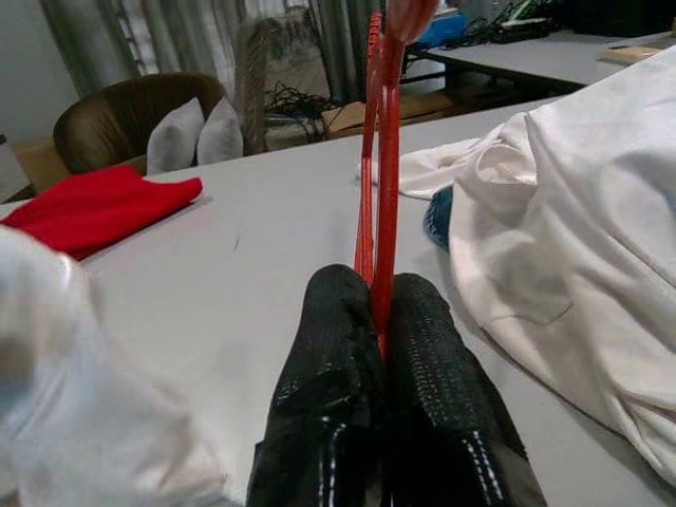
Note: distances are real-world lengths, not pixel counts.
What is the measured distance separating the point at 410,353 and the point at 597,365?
15.4cm

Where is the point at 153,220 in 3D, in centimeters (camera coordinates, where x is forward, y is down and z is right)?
(47.0, -3.7, -20.2)

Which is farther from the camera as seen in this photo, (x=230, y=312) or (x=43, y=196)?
(x=43, y=196)

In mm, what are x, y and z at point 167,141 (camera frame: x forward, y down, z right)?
(1168, -310, -466)

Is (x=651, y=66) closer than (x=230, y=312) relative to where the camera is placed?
Yes

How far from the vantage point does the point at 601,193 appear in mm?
180

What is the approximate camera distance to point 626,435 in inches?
6.75

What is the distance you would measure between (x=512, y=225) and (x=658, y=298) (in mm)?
142

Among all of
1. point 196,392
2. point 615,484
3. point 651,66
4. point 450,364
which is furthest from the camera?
point 196,392

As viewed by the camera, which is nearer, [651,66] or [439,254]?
[651,66]

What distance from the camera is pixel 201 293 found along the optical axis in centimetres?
34.0

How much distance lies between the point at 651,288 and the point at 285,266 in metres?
0.250

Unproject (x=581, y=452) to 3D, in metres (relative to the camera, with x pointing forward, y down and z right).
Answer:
(0.183, 0.085, 0.104)

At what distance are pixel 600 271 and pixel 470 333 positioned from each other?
9.1cm

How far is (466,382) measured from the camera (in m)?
0.060

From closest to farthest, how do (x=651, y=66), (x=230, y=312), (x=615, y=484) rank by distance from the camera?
(x=615, y=484) → (x=651, y=66) → (x=230, y=312)

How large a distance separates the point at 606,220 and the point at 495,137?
32.6cm

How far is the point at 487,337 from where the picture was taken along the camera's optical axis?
9.83 inches

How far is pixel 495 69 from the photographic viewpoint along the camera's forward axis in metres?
0.890

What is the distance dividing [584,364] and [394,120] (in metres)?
0.175

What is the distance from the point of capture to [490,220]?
1.010ft

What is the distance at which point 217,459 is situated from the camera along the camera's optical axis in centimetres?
19.8

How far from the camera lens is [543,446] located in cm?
18.8
